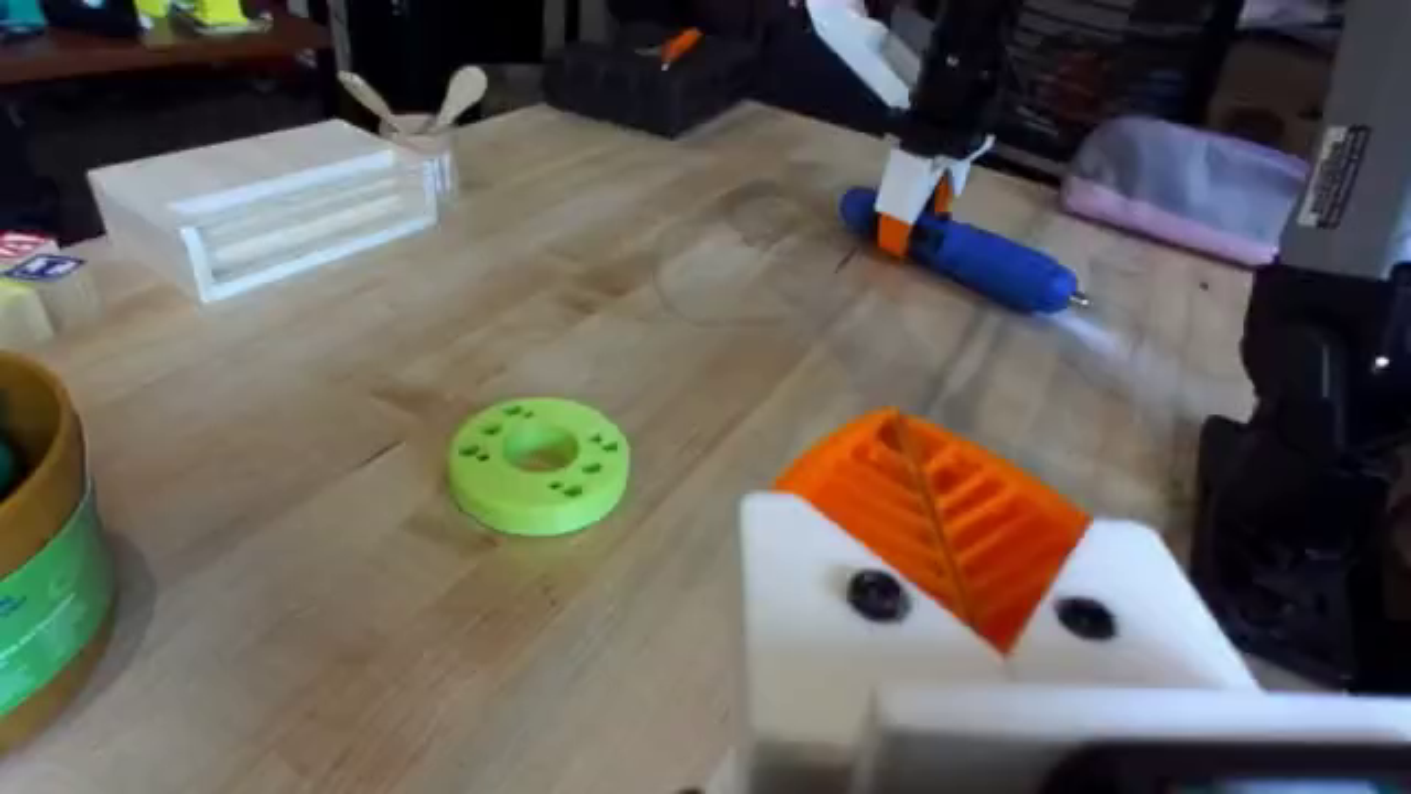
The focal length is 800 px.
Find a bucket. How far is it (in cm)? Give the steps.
Position in the image: (40, 576)
Edge pixels: (58, 378), (58, 713)
Span in pixels = 713 - 378 = 335 px
Real span ~ 12.1 cm
Depth = focal length * real span / span in pixels = 800 * 12.1 / 335 = 28.9 cm
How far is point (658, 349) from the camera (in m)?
0.535
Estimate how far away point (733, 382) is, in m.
0.514
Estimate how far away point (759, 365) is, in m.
0.534
